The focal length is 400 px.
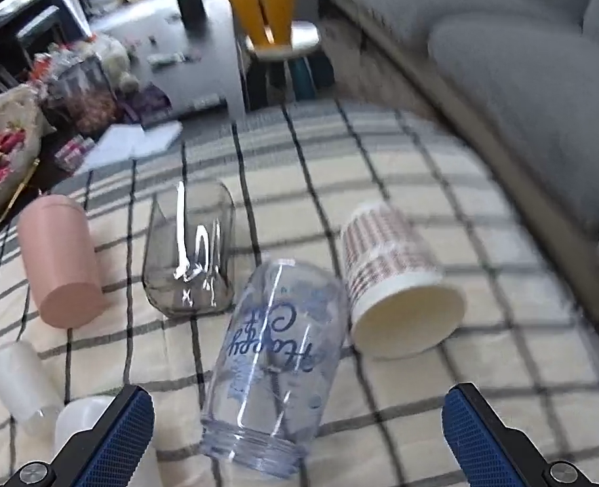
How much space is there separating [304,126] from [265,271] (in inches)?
9.75

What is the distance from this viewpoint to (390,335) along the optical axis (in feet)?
0.79

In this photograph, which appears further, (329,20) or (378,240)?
(329,20)

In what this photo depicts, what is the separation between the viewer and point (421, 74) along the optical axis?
43.38 inches

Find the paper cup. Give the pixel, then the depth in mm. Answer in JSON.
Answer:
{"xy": [394, 288], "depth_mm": 215}

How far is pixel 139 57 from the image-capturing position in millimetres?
960

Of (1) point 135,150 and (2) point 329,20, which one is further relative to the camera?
(2) point 329,20

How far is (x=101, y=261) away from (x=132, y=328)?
0.296 feet

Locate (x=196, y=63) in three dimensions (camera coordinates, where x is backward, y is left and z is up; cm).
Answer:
(-85.2, 23.4, 42.0)

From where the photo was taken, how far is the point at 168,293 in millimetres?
270

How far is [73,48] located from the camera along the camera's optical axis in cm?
95.5

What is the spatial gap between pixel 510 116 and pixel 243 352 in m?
0.72

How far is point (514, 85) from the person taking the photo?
676 millimetres

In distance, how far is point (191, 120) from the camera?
657mm

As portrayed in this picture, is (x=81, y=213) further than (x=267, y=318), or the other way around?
(x=81, y=213)

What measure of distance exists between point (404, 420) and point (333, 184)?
0.726ft

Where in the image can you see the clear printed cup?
(276, 360)

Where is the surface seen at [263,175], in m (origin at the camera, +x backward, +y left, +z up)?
(-0.393, 0.035, 0.066)

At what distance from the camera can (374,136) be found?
1.362ft
